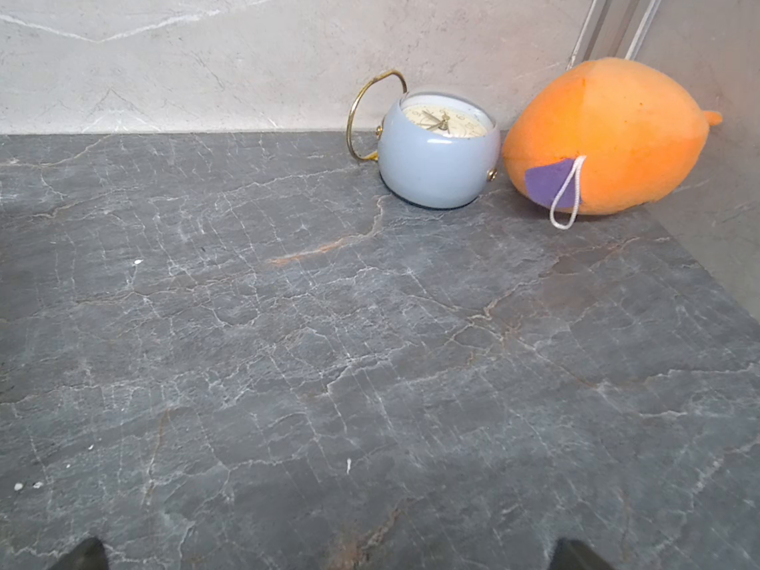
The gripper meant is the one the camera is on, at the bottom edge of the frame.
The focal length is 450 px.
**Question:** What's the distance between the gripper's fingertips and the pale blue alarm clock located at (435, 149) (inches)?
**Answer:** Around 10.2 inches

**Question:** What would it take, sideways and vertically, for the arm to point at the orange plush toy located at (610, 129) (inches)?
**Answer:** Right: 6.2 inches, up: 2.1 inches

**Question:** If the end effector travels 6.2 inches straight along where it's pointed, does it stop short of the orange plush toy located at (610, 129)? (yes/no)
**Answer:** Yes

